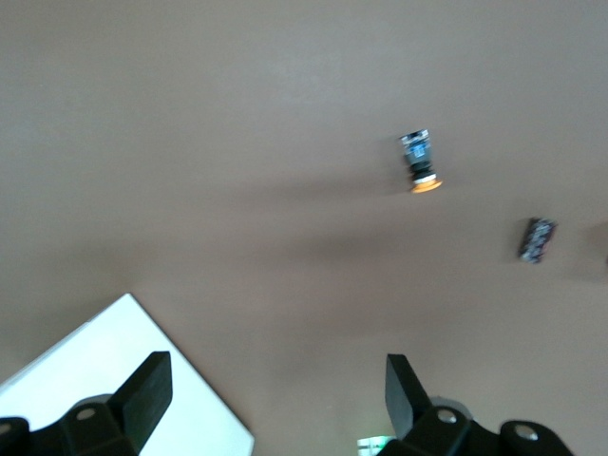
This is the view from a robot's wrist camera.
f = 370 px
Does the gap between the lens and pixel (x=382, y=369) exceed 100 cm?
No.

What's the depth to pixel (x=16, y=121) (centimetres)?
The depth is 54.2 cm.

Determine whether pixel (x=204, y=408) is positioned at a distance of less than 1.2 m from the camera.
Yes.

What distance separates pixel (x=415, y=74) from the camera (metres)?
It's roughly 0.488 m from the lens.

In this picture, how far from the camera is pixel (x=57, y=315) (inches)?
Somewhere near 25.1 in.

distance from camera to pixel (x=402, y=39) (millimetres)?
477 mm from the camera.

